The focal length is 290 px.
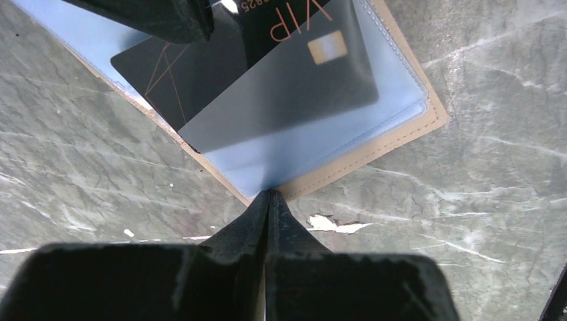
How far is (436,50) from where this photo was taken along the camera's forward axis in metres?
0.104

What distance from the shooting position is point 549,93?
0.355ft

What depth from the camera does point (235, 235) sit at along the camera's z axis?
0.282ft

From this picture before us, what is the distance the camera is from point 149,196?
0.167m

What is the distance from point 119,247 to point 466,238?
0.174m

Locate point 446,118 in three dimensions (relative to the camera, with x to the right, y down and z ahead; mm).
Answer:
(68, -18, 118)

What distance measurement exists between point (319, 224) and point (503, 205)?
9.2cm

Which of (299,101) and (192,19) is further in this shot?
(299,101)

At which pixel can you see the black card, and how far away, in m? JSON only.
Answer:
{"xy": [200, 74], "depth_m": 0.109}

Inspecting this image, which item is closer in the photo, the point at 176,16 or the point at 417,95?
the point at 176,16

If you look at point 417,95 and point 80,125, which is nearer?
point 417,95

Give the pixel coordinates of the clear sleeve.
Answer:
(334,127)

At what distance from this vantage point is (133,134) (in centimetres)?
14.3

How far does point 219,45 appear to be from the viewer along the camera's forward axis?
103 mm

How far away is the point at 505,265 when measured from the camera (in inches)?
6.51

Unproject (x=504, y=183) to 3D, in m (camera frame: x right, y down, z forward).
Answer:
(0.104, 0.010, 0.134)

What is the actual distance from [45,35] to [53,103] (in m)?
0.033

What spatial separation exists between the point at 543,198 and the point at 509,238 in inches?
1.16

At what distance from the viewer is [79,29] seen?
10.7 cm
